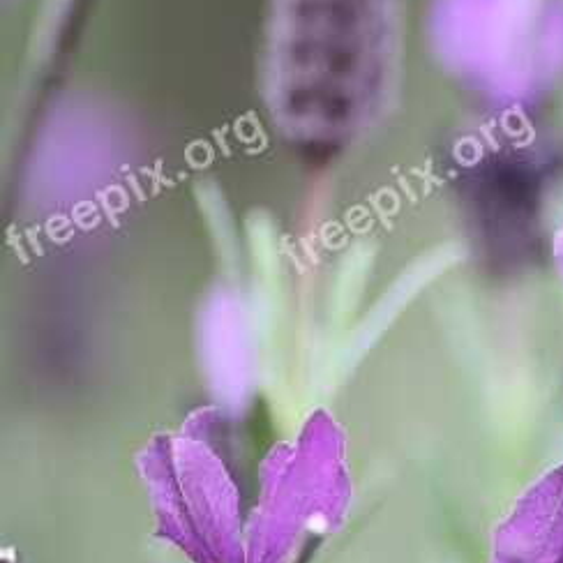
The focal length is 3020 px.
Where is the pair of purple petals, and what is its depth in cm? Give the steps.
Pixel: (218, 499)
Endpoints: (151, 504), (349, 488)
Span in the image = sqrt((349 - 151)^2 + (504 - 488)^2) = 199 px
Real span ≈ 1.6 cm
Distance = focal length * real span / span in the image = 3020 * 1.6 / 199 = 24.3 cm
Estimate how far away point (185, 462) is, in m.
0.25
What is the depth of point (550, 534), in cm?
24.8
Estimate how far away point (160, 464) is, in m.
0.25
